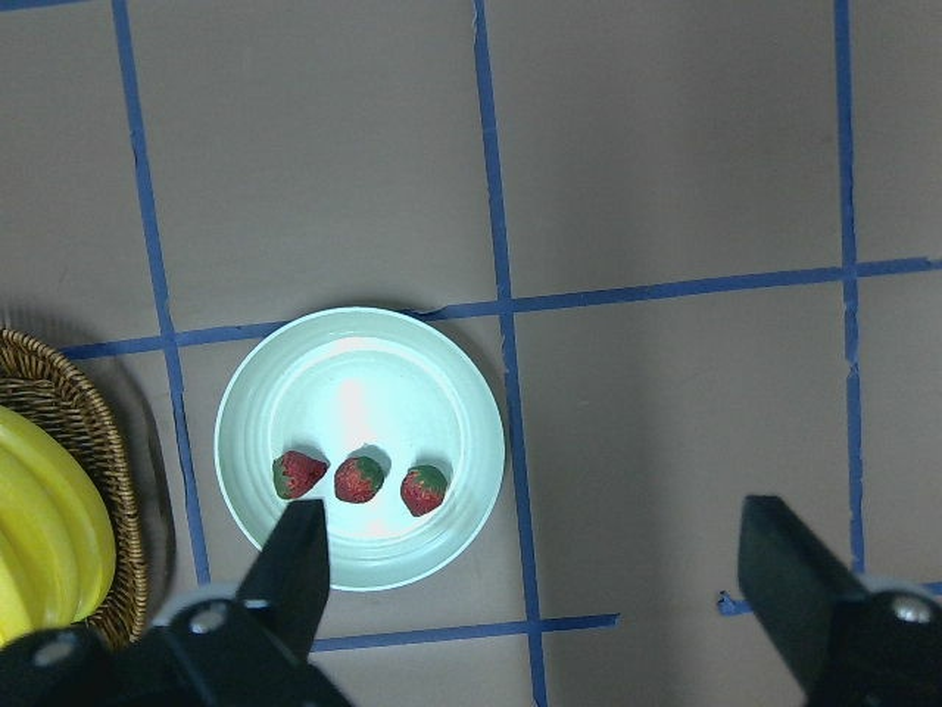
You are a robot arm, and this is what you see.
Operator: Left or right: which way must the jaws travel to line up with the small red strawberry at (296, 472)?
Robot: Left, no doubt.
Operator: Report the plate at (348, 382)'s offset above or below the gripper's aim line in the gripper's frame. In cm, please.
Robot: Move the gripper 5.0 cm down.
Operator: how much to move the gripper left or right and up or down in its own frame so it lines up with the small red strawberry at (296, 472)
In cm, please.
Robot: It's 14.3 cm left and 10.5 cm down.
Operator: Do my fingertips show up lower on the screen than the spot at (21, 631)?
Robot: No.
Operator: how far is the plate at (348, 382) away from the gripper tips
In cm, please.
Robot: About 33.8 cm straight-line.
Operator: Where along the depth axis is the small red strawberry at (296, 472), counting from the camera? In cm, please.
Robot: It's roughly 46.4 cm from the lens.
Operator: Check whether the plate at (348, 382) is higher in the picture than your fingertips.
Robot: Yes.
